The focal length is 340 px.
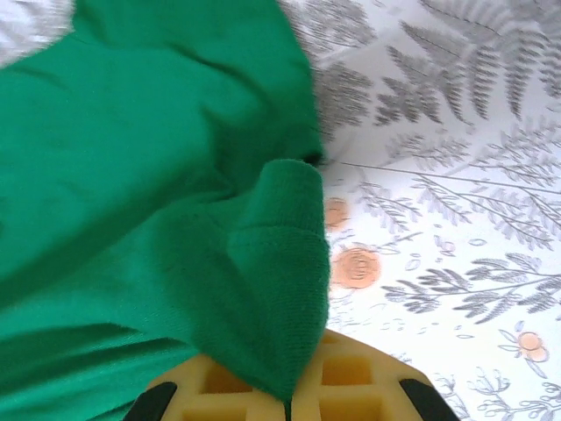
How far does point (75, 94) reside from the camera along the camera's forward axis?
0.948 ft

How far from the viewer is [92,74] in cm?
28.5

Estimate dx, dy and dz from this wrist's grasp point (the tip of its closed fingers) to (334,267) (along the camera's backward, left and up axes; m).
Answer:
(-0.133, -0.033, -0.002)

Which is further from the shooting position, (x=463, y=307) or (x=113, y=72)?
(x=113, y=72)

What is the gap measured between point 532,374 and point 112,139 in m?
0.328

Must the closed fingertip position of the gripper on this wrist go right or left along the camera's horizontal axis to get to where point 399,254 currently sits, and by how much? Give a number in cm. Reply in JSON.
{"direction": "right", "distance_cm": 7.2}

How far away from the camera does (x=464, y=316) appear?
0.203 metres

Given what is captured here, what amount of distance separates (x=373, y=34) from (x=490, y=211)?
0.137 metres

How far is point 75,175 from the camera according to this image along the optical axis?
0.285 metres

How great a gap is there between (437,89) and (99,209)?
26.5 cm

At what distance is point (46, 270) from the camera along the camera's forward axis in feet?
0.929

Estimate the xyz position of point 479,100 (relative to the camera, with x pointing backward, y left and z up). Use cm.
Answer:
(-20.9, -12.1, 6.8)

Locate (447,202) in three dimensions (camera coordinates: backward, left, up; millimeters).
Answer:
(-210, -101, 5)

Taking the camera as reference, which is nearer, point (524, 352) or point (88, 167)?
point (524, 352)

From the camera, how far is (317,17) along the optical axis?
0.241 metres

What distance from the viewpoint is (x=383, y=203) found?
22.0 cm

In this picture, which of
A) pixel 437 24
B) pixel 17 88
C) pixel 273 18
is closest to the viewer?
pixel 437 24

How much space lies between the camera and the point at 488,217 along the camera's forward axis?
203 mm

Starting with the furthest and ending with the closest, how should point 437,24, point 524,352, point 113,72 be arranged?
1. point 113,72
2. point 437,24
3. point 524,352

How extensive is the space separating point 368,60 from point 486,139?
0.091 meters

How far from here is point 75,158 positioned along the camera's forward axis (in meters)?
0.286

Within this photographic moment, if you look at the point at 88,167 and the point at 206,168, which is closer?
the point at 206,168

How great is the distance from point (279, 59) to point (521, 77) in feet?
0.504

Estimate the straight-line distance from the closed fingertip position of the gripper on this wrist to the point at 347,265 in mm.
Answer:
137

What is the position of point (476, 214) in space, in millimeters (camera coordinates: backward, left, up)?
(-205, -117, -3)

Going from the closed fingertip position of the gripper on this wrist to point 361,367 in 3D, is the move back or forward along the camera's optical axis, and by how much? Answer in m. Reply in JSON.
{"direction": "back", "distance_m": 0.024}

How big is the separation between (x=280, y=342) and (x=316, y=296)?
0.047 ft
